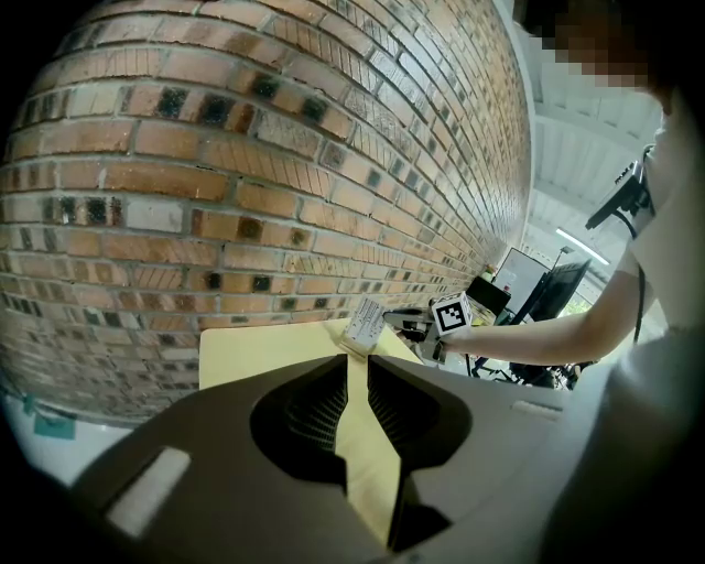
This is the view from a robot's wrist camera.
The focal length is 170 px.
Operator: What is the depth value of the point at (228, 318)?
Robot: 339 millimeters
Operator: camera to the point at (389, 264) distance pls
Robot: 567 millimeters
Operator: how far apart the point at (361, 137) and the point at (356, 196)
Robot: 129 millimeters
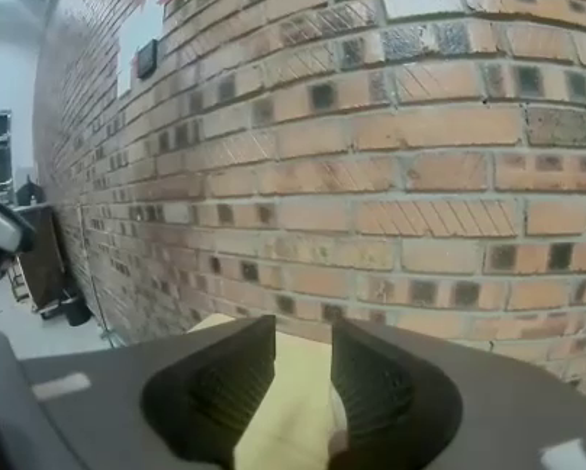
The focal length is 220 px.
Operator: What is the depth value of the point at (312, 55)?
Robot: 270 millimeters
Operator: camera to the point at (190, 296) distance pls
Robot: 594 millimeters
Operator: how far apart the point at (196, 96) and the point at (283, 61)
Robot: 215 millimeters
